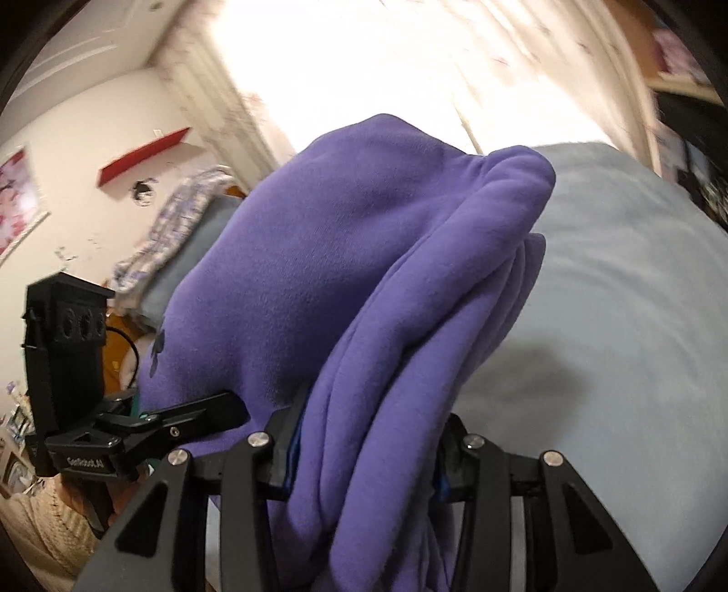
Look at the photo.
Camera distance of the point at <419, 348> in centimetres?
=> 8.3
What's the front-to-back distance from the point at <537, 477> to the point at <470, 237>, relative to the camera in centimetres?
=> 2.3
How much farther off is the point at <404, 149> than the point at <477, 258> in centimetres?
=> 4.5
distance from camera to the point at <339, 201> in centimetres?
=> 12.1
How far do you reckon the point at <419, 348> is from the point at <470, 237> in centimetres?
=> 3.9
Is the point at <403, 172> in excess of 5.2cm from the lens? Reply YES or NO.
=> YES.
